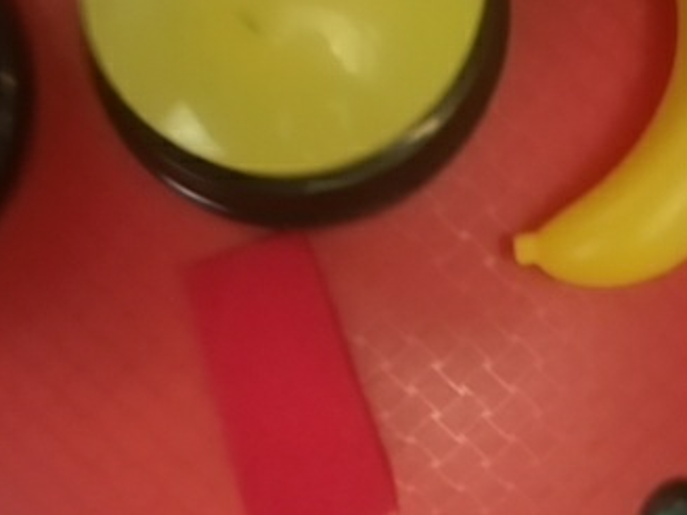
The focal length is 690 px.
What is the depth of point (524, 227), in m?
0.16
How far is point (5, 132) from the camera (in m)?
0.14
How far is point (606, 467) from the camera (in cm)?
16.8
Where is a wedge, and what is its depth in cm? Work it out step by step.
Position in the image: (292, 390)
Endpoints: (217, 411), (354, 371)
Size in the image = √((354 − 217)² + (411 − 371)²) = 143 px
True size ≈ 3.1 cm
Depth = focal length × true size ÷ size in the image = 690 × 3.1 ÷ 143 = 15.0 cm
